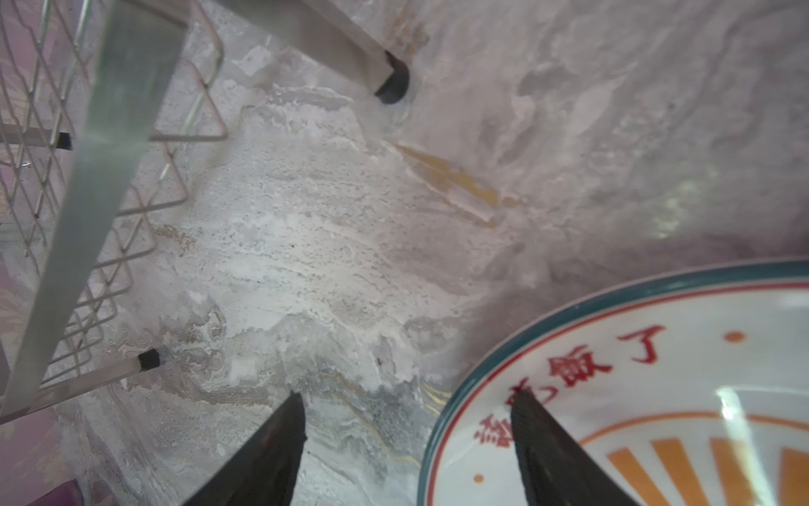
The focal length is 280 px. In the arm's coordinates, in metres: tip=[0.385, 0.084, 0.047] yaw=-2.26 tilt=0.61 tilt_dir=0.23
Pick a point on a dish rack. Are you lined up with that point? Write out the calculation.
Dish rack: at (88, 155)
Where the gripper would land if it went straight down: (441, 362)
Offset right in the picture ≈ -0.056 m
Offset up in the picture ≈ 0.073 m
Picture right, in the arm's axes = (cos(yaw), sin(yaw)) = (cos(-2.26), sin(-2.26)) = (-0.636, -0.772)
Picture up, in the arm's axes = (-sin(yaw), cos(yaw)) = (0.772, -0.636)
Move = offset right × picture right + offset up × picture up = -0.056 × (-0.636, -0.772) + 0.073 × (0.772, -0.636) = (0.092, -0.003) m
Target = tip + move = (0.385, 0.084) + (0.092, -0.003) = (0.477, 0.081) m
Length of the move = √(0.092² + (-0.003)²) = 0.092 m
Lined up (within 0.02 m)? 0.092 ≥ 0.02, so no
